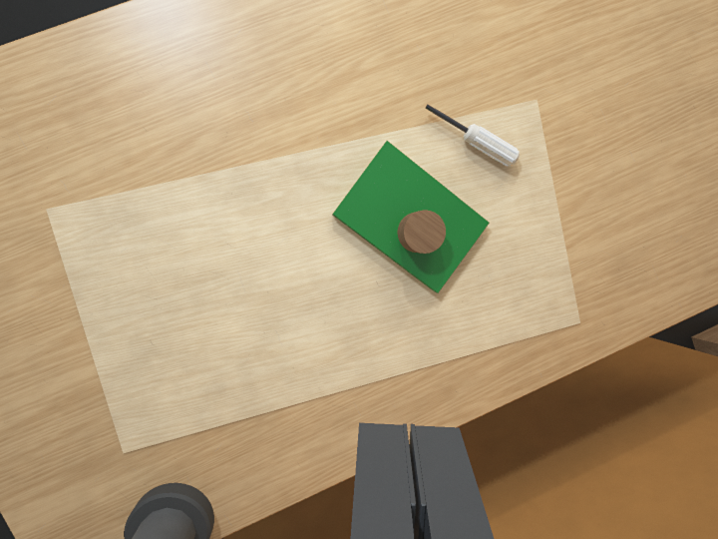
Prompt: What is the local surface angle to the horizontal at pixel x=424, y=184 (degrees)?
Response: 0°

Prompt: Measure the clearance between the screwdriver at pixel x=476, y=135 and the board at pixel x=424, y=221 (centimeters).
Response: 5.5 cm

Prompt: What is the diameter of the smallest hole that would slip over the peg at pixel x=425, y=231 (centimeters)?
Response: 4.5 cm

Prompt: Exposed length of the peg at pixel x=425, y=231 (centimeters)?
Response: 3.1 cm

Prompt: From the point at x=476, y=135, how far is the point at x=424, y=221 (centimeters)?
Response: 11.8 cm

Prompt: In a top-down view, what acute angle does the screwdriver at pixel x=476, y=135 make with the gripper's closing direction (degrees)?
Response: 26°

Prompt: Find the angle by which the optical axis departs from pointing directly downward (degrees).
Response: 8°

